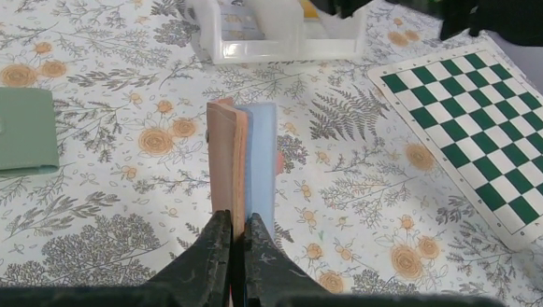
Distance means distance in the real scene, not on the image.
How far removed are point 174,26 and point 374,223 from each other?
39.2cm

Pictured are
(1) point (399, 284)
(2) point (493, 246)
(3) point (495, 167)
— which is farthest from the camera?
(3) point (495, 167)

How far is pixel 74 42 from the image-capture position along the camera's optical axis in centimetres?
51.2

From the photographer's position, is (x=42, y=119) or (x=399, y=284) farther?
(x=399, y=284)

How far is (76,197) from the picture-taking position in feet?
1.301

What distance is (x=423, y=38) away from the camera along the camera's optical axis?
0.772 metres

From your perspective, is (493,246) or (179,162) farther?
(493,246)

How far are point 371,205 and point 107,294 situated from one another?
499 mm

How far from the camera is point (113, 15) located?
563mm

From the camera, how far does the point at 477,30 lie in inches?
13.47

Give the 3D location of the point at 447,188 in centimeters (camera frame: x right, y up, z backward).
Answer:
(24.0, -4.9, -56.6)

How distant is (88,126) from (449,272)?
18.00 inches

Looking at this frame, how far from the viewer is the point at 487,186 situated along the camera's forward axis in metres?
0.592

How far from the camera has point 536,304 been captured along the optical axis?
1.641ft

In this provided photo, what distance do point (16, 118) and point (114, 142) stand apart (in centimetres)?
10.2

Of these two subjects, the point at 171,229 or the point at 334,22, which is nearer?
the point at 171,229

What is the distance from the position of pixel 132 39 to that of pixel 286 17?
0.707 feet

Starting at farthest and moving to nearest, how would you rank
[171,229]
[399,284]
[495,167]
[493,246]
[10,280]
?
[495,167] → [493,246] → [399,284] → [171,229] → [10,280]

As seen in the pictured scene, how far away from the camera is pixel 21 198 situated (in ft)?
1.242

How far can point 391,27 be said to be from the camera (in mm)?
762

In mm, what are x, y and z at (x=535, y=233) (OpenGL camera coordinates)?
(359, -111, -567)

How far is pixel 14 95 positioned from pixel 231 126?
0.399m

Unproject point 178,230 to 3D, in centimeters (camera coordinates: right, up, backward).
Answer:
(-9.8, -8.0, -41.1)
